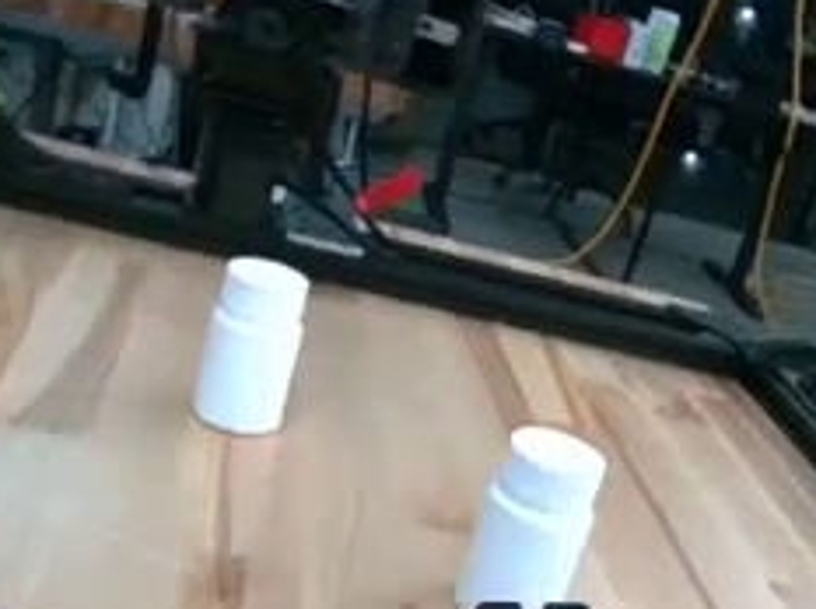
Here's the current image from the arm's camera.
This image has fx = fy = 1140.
So how long's the white bottle @ <250, 365>? [cm]
about 7.5 centimeters
please estimate depth for the white bottle @ <250, 365>
[cm]
about 49.4 centimeters
Looking at the white bottle @ <250, 365>, how wide is it? [cm]
about 3.9 centimeters
